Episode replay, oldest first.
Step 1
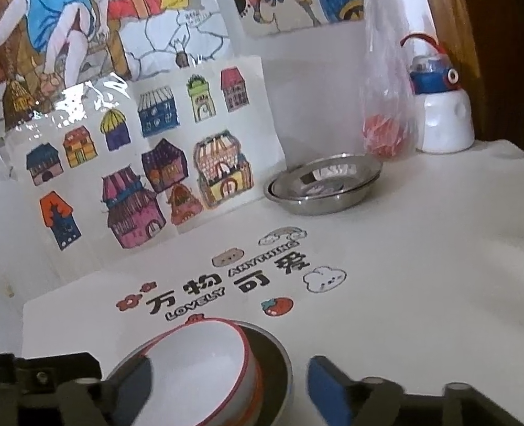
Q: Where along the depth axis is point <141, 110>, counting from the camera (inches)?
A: about 19.7 in
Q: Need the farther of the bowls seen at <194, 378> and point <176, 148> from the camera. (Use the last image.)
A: point <176, 148>
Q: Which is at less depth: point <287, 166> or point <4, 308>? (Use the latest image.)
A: point <4, 308>
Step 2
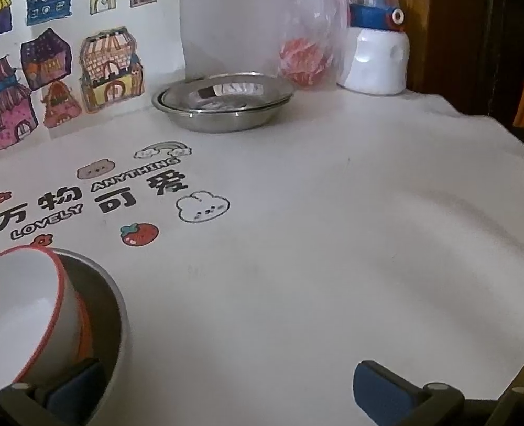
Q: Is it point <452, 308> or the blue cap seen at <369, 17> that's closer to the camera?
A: point <452, 308>
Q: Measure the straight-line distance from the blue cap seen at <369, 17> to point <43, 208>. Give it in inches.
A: about 18.7 in
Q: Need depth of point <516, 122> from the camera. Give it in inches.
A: about 29.6 in
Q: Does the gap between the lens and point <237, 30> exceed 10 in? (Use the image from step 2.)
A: yes
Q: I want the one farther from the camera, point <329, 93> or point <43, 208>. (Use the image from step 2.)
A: point <329, 93>
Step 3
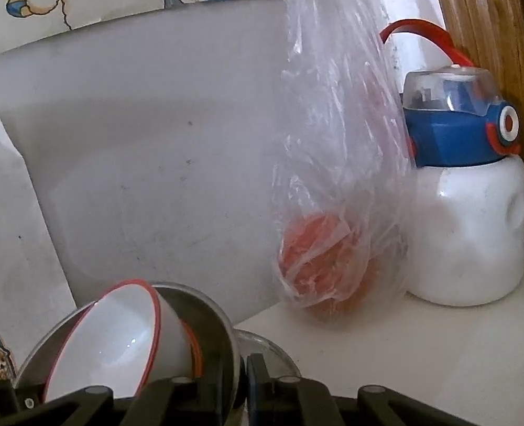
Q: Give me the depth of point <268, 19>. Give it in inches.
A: about 10.9 in
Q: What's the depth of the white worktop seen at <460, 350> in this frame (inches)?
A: about 8.2 in
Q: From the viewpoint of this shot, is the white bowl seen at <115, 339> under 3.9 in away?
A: no
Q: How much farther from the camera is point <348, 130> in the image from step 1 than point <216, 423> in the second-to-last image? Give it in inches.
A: 19.5 in
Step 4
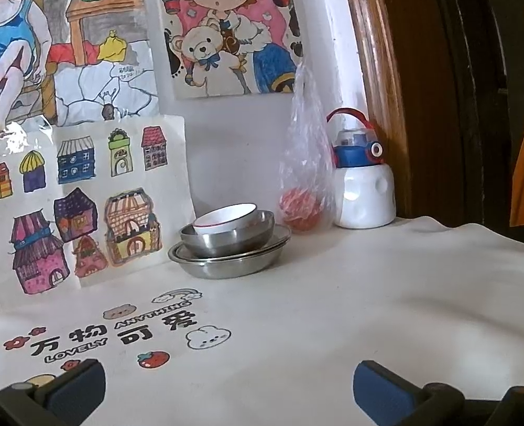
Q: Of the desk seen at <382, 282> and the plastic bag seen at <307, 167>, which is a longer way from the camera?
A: the plastic bag
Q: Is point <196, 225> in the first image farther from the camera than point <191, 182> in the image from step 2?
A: yes
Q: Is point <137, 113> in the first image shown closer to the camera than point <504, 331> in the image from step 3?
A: no
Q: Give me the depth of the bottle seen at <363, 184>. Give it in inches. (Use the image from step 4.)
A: about 23.5 in
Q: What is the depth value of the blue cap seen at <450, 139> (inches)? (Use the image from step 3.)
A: about 8.4 in
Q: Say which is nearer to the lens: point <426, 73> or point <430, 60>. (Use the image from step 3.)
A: point <426, 73>
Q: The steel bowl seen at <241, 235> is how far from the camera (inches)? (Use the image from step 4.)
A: about 18.7 in
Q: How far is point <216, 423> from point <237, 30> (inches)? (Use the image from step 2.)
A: about 20.3 in
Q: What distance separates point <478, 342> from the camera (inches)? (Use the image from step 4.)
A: about 10.0 in
